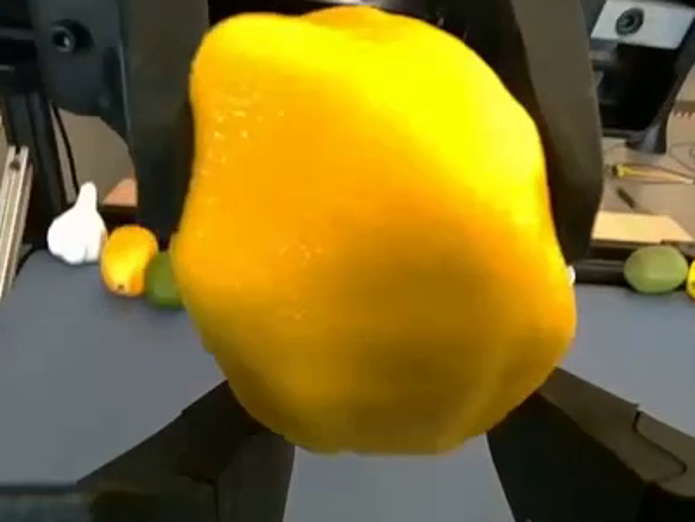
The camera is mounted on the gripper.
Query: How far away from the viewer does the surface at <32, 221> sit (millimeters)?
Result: Roughly 561 mm.
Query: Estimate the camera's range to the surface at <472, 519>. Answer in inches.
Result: Roughly 13.7 in.
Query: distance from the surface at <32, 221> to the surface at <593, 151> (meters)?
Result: Roughly 0.603 m.
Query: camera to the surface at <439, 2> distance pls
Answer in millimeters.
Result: Roughly 118 mm.
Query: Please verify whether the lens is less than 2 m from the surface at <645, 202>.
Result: Nope.
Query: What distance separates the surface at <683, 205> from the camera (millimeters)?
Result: Roughly 3029 mm.
